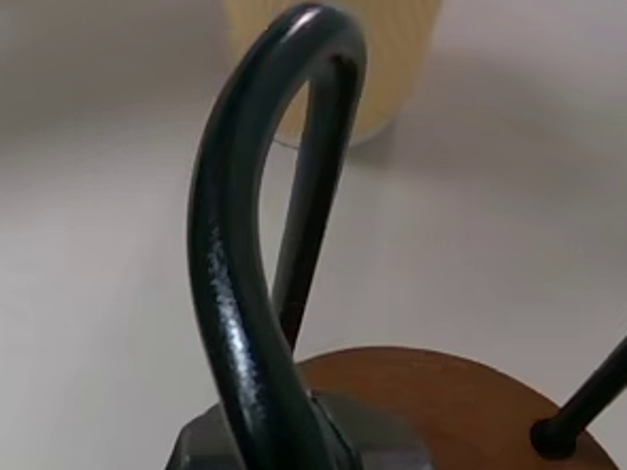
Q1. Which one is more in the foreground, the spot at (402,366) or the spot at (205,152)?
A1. The spot at (205,152).

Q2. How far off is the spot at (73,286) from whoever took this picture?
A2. 0.229 m.

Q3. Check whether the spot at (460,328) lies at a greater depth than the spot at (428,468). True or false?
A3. True.

